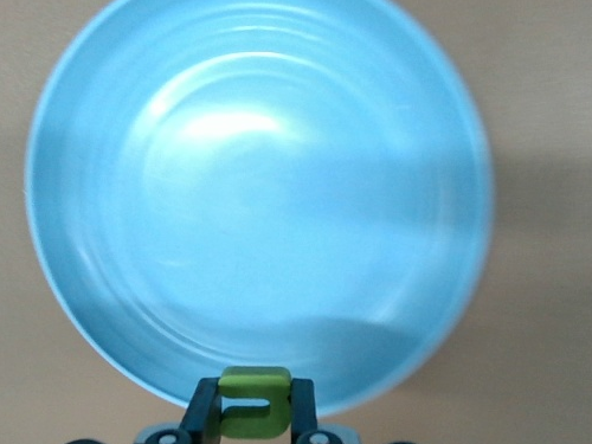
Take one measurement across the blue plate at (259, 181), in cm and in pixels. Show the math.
Actual span ≈ 19.6 cm
Edges: (26, 168), (490, 200)
Apparent span = sqrt((490 - 26)^2 + (200 - 168)^2) = 465 px
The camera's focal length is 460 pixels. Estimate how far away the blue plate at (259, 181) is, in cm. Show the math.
Distance = focal length * actual span / apparent span = 460 * 19.6 / 465 = 19.4 cm
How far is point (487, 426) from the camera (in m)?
0.23
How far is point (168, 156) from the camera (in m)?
0.21
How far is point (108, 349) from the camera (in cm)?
22.0
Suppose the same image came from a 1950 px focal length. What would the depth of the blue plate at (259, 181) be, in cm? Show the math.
Distance = focal length * actual span / apparent span = 1950 * 19.6 / 465 = 82.2 cm
